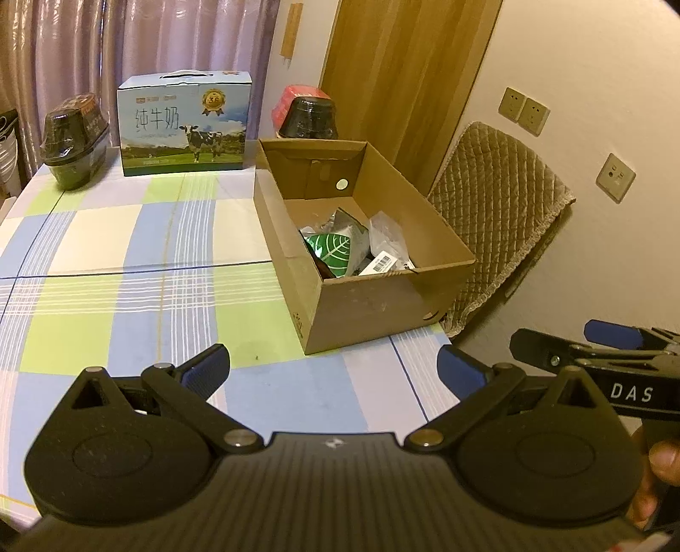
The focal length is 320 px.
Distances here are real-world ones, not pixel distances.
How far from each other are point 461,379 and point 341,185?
21.93 inches

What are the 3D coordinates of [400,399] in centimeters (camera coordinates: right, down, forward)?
(8.0, 15.6, 35.5)

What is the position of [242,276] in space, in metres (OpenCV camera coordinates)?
(-0.132, 0.009, 0.446)

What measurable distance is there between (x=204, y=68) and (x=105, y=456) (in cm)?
157.6

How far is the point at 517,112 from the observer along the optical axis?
0.71m

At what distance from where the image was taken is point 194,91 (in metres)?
0.48

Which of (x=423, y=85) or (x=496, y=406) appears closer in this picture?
(x=496, y=406)

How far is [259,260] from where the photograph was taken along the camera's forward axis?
0.48 m

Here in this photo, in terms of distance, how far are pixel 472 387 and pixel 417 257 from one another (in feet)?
1.31

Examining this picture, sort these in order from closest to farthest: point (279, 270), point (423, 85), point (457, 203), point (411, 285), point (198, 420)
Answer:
point (198, 420) < point (411, 285) < point (279, 270) < point (423, 85) < point (457, 203)

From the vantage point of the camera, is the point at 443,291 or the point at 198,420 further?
the point at 443,291

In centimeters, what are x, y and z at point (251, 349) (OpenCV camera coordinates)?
(-9.9, 9.5, 36.5)

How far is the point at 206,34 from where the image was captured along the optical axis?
1.04 metres

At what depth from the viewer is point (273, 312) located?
41.4 centimetres

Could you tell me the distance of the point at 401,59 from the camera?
0.72 metres

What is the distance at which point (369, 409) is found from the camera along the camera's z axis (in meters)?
0.34

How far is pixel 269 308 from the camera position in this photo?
0.42m

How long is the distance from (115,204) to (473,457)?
643 mm

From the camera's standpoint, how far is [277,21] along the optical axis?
3.367 ft

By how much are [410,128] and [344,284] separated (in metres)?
0.79

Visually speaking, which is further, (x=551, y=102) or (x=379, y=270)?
(x=551, y=102)

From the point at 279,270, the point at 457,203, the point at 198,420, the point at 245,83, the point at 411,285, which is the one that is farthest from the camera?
the point at 457,203

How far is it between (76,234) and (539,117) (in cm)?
108.6
